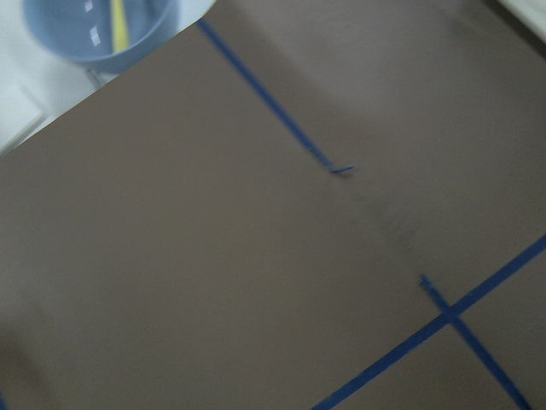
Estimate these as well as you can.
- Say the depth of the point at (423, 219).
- approximately 14.2 in
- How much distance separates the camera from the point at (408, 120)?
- approximately 15.2 in
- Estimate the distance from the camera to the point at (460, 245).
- approximately 14.0 in
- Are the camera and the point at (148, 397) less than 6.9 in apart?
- nope
